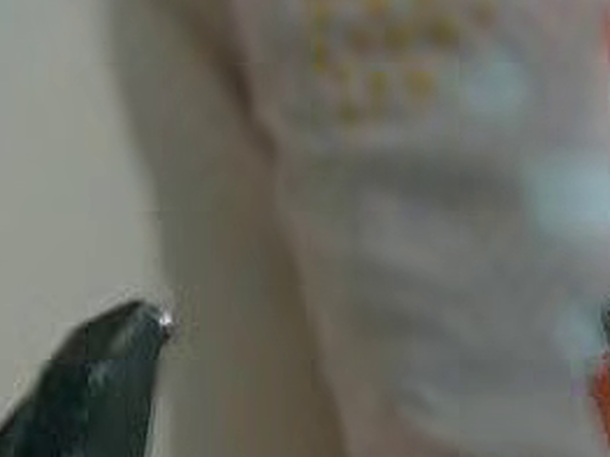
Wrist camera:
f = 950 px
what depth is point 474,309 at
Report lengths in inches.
7.9
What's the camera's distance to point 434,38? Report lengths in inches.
8.9
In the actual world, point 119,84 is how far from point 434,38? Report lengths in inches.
5.6
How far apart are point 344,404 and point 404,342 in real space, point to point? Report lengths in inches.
1.3
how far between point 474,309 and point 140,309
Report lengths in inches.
4.2
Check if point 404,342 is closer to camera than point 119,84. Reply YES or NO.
YES.
